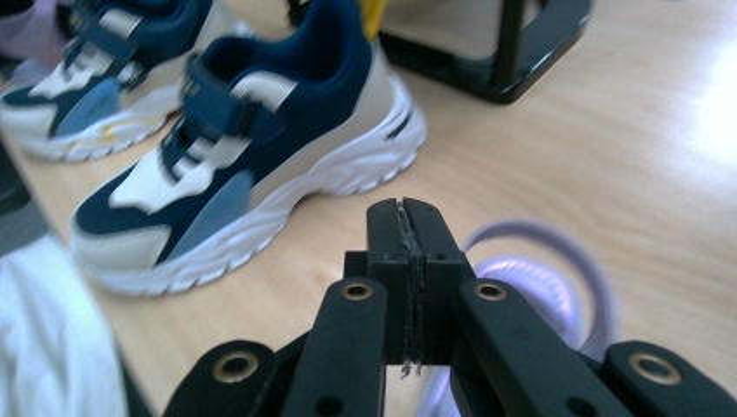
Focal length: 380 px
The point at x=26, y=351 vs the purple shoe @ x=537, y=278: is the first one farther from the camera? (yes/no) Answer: yes
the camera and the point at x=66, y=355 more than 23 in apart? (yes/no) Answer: no
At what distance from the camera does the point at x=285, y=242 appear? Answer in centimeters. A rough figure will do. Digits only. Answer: 23
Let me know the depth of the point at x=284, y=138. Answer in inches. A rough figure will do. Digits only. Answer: 8
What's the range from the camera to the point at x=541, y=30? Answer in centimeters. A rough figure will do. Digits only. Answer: 31
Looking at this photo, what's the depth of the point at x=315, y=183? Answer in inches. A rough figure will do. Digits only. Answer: 9
